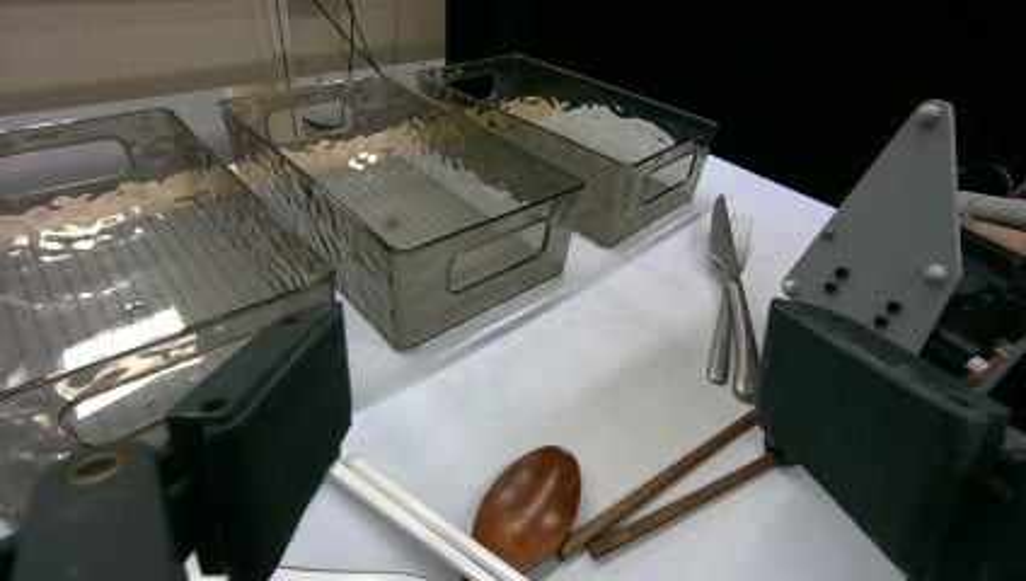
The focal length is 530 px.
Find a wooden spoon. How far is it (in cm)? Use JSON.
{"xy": [528, 504], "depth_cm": 23.6}
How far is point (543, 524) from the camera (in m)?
0.231
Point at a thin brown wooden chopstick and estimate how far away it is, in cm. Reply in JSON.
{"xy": [654, 487], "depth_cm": 26.3}
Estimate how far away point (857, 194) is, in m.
0.194
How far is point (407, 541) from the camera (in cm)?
23.5
